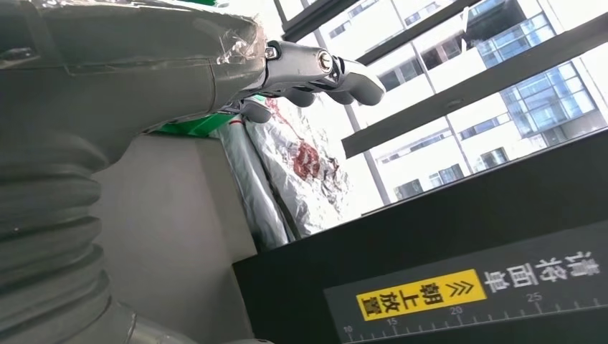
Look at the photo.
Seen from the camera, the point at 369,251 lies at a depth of 25.1 cm.
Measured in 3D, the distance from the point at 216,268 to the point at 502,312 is 23.7 cm.
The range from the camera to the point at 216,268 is 29.8 cm.
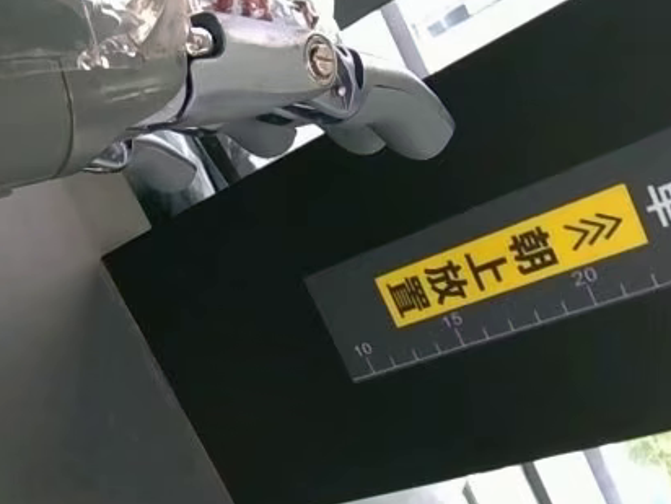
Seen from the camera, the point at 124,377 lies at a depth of 30.4 cm.
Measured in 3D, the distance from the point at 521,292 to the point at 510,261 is 1.2 cm.
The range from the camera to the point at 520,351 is 26.2 cm.
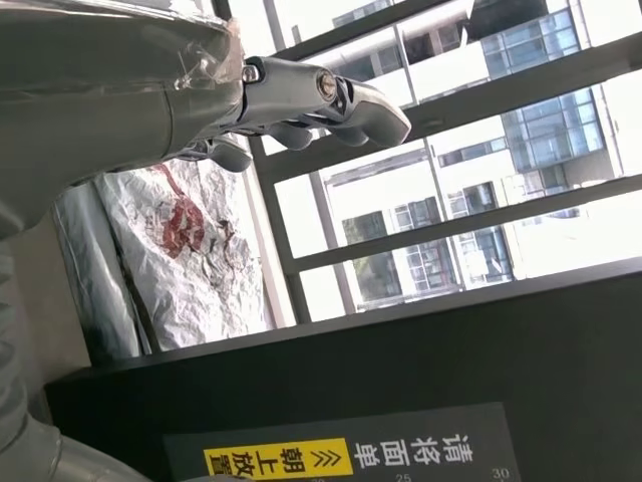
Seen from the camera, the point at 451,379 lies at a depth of 22.1 cm.
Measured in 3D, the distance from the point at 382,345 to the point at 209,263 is 26.4 cm.
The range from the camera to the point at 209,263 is 44.6 cm.
